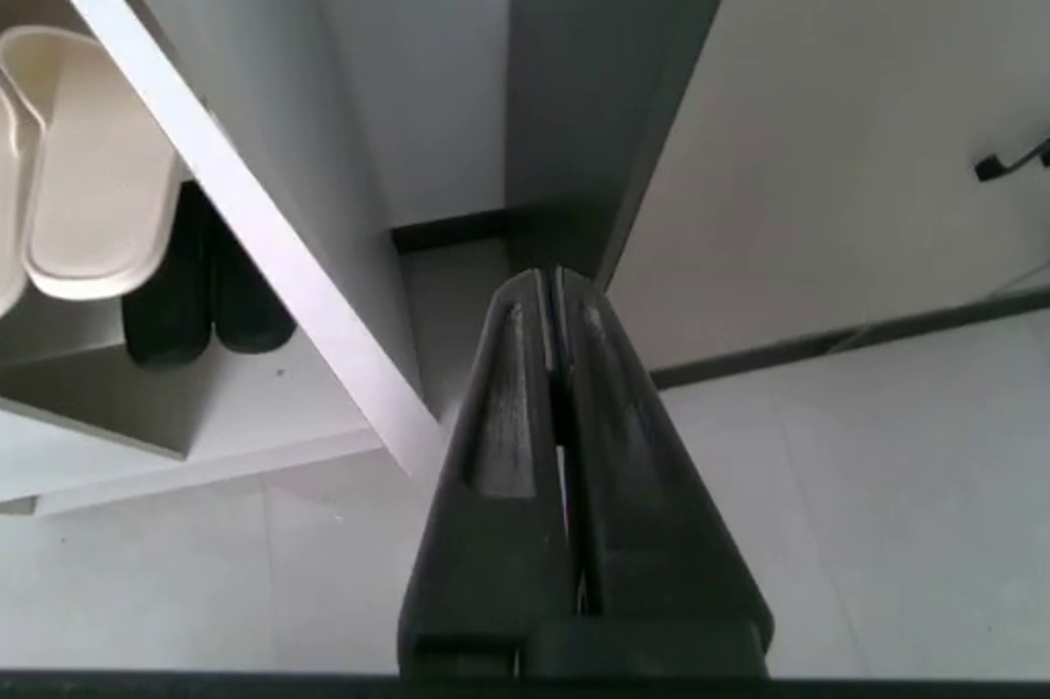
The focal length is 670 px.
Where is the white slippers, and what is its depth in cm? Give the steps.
Location: (83, 167)
Endpoints: (76, 34), (116, 295)
Size in the image = √((116 − 76)² + (295 − 34)²) = 264 px
Real size ≈ 14.8 cm
Depth = focal length × real size ÷ size in the image = 670 × 14.8 ÷ 264 = 37.6 cm
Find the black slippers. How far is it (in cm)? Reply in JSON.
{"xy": [210, 298], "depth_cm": 61.7}
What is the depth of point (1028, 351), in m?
1.034
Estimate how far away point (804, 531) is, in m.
0.954
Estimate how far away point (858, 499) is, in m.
0.969
